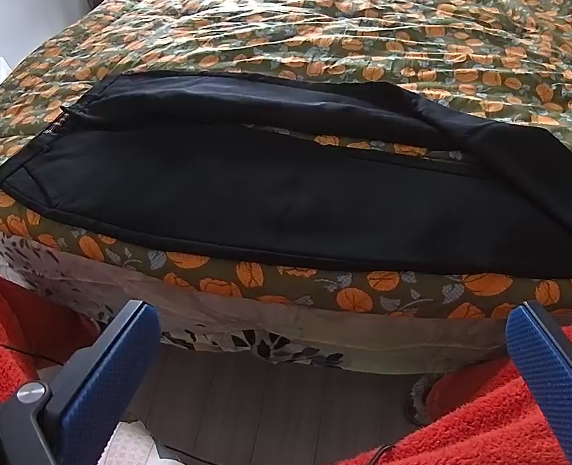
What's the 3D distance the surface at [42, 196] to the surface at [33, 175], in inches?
about 2.4 in

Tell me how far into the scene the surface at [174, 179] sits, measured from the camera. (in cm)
about 48.3 cm

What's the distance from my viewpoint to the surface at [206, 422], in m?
about 0.754 m

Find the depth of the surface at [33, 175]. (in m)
about 0.506 m

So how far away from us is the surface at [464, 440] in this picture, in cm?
about 22.9 cm

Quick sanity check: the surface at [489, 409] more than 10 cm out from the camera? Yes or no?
yes

